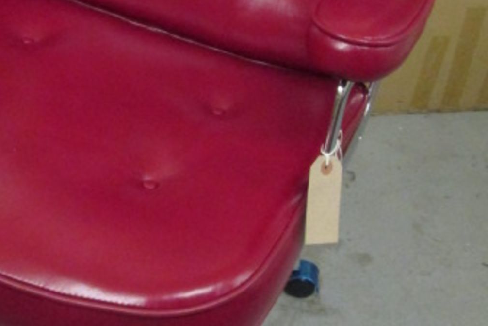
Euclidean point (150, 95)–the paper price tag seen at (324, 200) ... 0.27 meters
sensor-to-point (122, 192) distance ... 1.17 meters
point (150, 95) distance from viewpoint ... 1.33 meters
